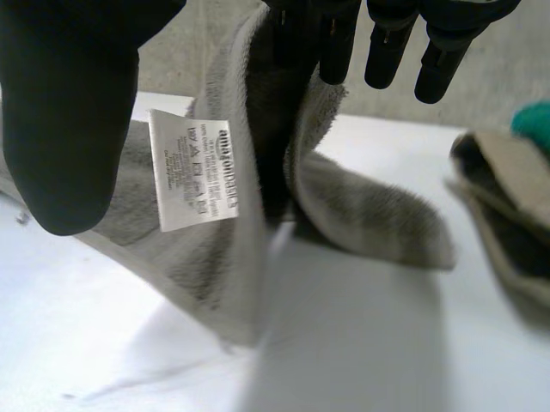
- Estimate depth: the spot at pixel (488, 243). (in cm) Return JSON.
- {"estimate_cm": 21.5}
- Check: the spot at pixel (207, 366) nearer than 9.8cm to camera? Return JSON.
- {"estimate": false}
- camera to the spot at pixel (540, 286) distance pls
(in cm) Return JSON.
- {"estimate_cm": 16.2}
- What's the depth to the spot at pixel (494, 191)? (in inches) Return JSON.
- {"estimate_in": 9.1}
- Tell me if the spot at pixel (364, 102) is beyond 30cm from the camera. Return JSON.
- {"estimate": true}
